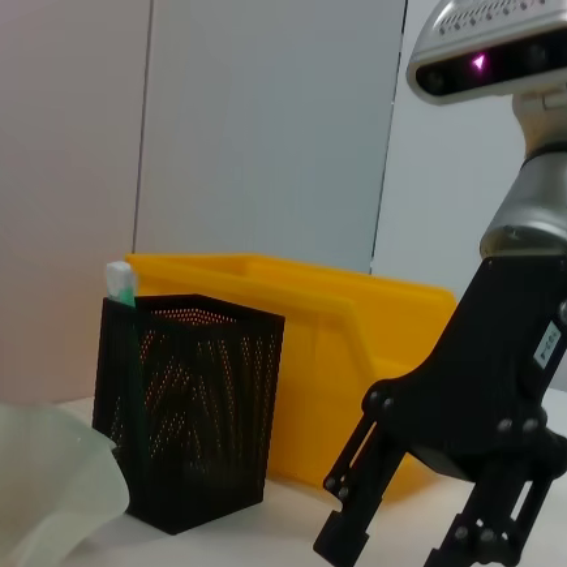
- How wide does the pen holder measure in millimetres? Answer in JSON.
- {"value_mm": 97}
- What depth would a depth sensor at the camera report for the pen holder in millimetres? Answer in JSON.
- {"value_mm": 394}
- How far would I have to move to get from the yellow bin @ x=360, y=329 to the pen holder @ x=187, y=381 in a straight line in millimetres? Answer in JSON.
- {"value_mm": 107}
